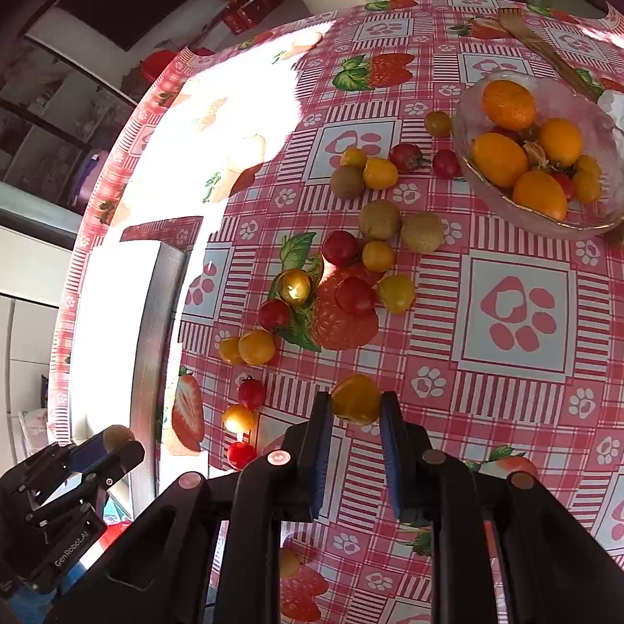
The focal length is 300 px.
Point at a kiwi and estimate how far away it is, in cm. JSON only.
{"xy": [116, 434], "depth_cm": 14.5}
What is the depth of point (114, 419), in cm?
26.0
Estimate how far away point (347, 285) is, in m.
0.174
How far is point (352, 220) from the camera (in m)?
0.197
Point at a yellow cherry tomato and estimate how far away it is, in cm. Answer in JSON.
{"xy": [355, 399], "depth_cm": 12.2}
